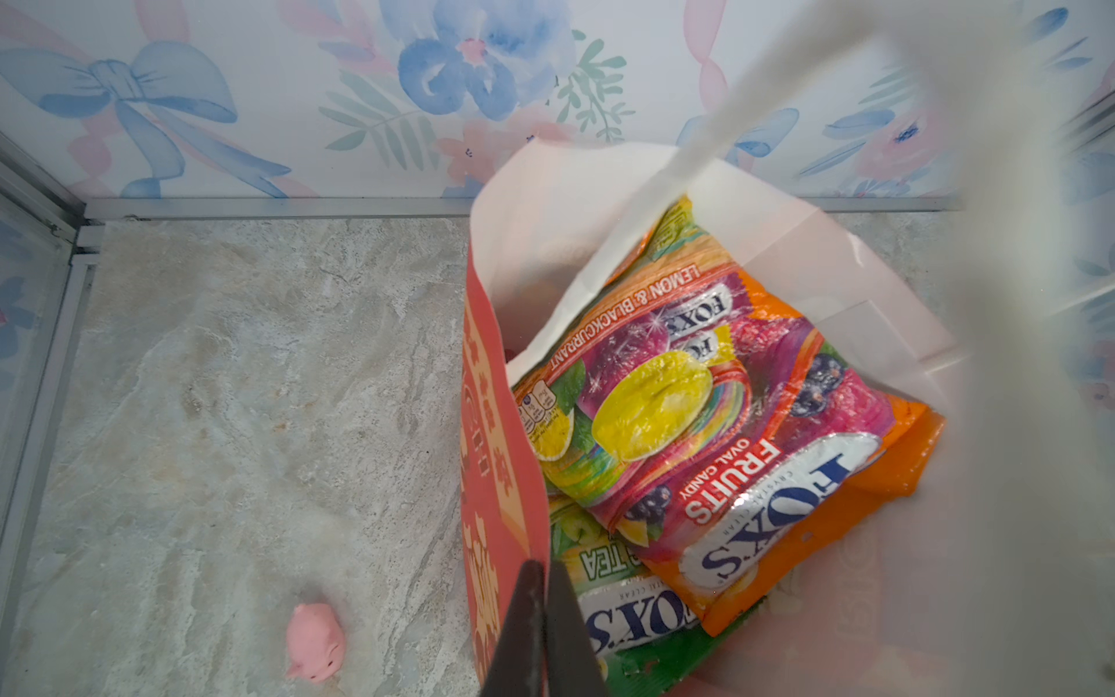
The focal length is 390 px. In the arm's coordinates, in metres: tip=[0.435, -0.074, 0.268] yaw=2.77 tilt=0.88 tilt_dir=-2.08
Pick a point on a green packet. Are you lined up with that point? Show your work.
Green packet: at (648, 637)
Spot straight below the gripper: (494, 551)
Offset right in the picture ≈ 0.059 m
Offset up in the picture ≈ -0.027 m
Picture right, in the arm's axes = (cos(yaw), sin(yaw)) = (cos(2.77), sin(2.77)) = (-0.932, 0.363)
Picture up, in the arm's axes = (-sin(yaw), cos(yaw)) = (-0.363, -0.932)
Move = offset right × picture right + offset up × picture up = 0.059 × (-0.932, 0.363) + (-0.027) × (-0.363, -0.932) = (-0.045, 0.047) m
Goal = tip + move = (0.435, -0.074) + (-0.045, 0.047) = (0.390, -0.027) m
Distance to move = √((-0.045)² + 0.047²) = 0.065 m
Lined up (within 0.02 m)? 0.065 ≥ 0.02, so no
